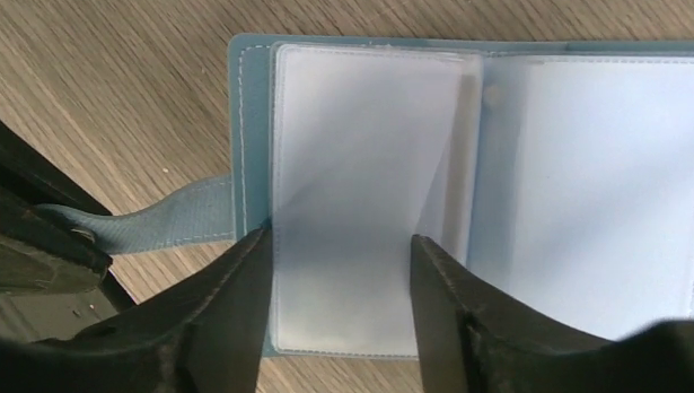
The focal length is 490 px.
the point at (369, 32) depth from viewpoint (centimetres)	15.7
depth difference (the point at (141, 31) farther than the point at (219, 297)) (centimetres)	7.9
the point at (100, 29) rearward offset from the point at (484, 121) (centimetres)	3.3
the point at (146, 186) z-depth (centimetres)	18.2
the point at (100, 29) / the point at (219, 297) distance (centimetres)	13.2
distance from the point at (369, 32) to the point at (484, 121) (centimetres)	4.8
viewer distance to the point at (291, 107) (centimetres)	13.5
